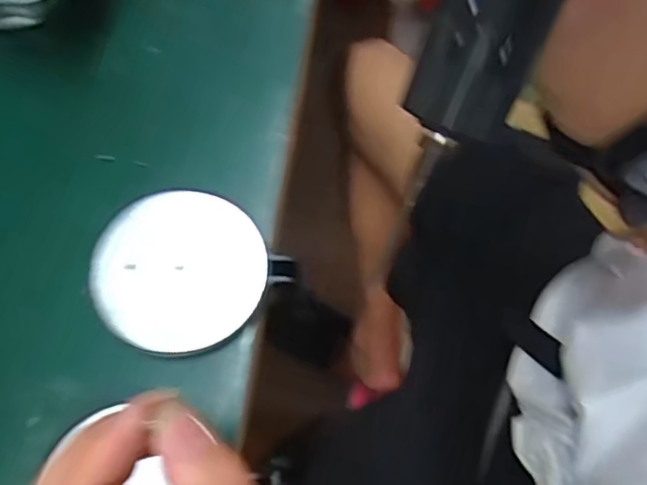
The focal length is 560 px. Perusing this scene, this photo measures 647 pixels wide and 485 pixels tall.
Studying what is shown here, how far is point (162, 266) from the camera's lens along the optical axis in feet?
1.068

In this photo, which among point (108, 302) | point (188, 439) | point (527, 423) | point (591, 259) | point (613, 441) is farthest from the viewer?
point (591, 259)

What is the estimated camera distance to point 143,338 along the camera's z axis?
31.1 centimetres

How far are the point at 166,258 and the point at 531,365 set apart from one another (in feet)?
0.953

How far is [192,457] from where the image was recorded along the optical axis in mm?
164

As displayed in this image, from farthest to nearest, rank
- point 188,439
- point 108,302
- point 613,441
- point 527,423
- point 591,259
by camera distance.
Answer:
point 591,259, point 527,423, point 613,441, point 108,302, point 188,439

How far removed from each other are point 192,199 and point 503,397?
28.7cm

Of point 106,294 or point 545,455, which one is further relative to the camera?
point 545,455

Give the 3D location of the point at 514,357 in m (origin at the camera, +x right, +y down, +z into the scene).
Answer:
(0.153, 0.092, 0.453)

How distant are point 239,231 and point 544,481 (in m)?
0.279

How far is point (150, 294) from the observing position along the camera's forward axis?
1.050 ft

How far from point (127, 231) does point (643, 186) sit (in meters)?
0.272

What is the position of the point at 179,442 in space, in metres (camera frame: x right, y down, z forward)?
(-0.042, 0.058, 0.165)

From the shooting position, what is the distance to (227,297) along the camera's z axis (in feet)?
1.055

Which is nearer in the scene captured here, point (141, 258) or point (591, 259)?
point (141, 258)

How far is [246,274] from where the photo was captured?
0.325 m

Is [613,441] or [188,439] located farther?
[613,441]

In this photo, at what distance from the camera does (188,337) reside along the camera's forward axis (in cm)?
31.4

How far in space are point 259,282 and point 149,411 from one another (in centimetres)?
16.1

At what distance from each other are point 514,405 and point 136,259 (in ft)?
0.985

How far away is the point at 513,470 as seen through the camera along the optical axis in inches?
16.55

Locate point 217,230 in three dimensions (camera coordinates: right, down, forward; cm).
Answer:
(-6.2, -0.7, 33.1)

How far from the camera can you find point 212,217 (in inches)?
13.09
